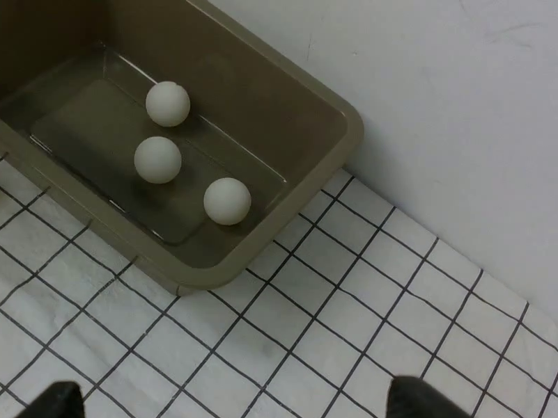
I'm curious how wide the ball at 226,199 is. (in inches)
For the ball at 226,199, the width is 1.6 inches.
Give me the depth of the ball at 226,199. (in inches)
Seen from the camera, the ball at 226,199 lies at a depth of 20.8 inches.
